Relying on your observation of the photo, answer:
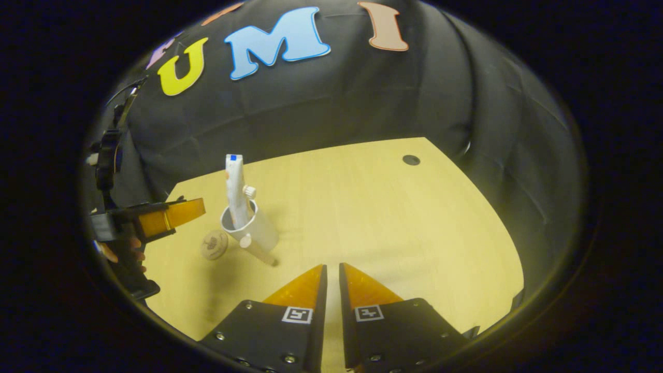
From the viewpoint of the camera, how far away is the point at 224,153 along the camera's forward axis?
556mm

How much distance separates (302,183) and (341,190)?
0.362ft

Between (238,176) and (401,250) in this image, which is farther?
(401,250)

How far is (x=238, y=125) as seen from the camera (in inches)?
19.21

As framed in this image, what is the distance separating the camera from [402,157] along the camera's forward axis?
469 millimetres

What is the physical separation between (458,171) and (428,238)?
283mm

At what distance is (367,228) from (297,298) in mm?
241

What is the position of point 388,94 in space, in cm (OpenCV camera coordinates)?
(19.5, -38.5, 46.4)

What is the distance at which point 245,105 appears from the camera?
438 mm

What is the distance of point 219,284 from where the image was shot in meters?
0.23

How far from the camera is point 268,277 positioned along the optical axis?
9.82 inches

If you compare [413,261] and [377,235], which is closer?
[413,261]

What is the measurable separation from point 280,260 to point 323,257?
83 mm

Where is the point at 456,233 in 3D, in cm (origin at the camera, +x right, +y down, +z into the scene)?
(25.0, 9.7, 25.6)

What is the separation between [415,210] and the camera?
12.64 inches

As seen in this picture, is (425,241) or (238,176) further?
(425,241)

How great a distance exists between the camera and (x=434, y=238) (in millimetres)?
263

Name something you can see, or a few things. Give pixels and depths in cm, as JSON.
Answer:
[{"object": "round coaster", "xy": [214, 244], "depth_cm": 30.4}, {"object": "cup itself", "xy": [251, 230], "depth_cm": 24.3}]
